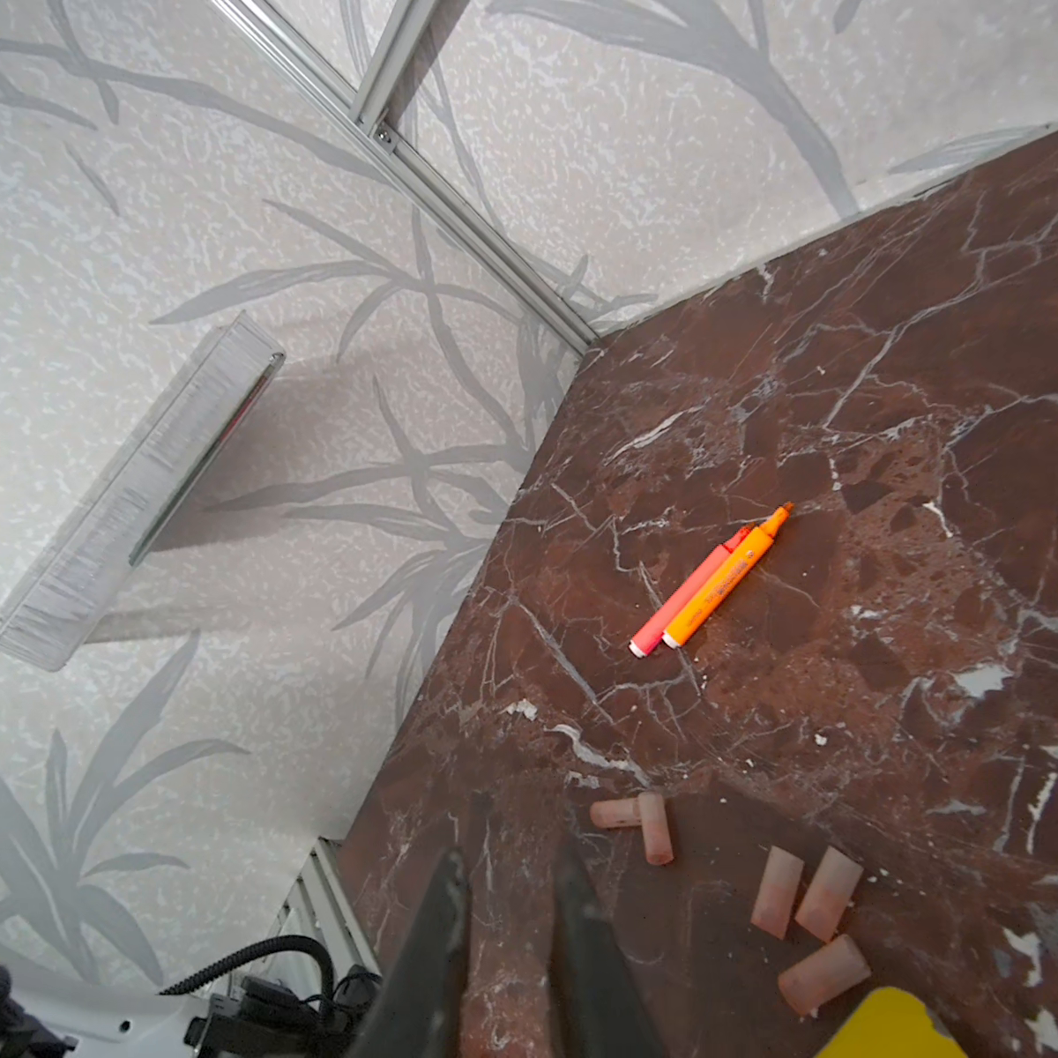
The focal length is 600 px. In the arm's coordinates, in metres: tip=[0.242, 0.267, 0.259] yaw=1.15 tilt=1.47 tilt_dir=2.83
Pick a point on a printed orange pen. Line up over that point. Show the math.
Printed orange pen: at (761, 538)
Going straight down, the gripper lands: below the picture
Offset right in the picture ≈ 0.013 m
Offset up in the picture ≈ 0.282 m
Picture right, in the arm's axes = (cos(yaw), sin(yaw)) = (cos(1.15), sin(1.15)) = (0.408, 0.913)
Picture up, in the arm's axes = (-sin(yaw), cos(yaw)) = (-0.913, 0.408)
Move = offset right * picture right + offset up * picture up = 0.013 * (0.408, 0.913) + 0.282 * (-0.913, 0.408) = (-0.252, 0.127) m
New position = tip + move = (0.242, 0.267) + (-0.252, 0.127) = (-0.010, 0.394) m
Distance to move = sqrt((-0.252)^2 + 0.127^2) = 0.282 m
Lined up before moving (within 0.02 m)? 0.282 >= 0.02, so no
